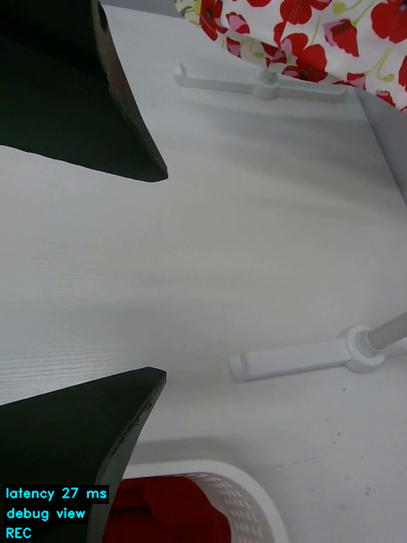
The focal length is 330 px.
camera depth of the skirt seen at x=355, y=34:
38cm.
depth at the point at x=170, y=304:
43cm.
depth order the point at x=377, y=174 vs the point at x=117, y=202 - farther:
The point at x=377, y=174.
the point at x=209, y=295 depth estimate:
45cm.
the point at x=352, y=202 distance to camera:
59cm.
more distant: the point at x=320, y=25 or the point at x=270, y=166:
The point at x=270, y=166.
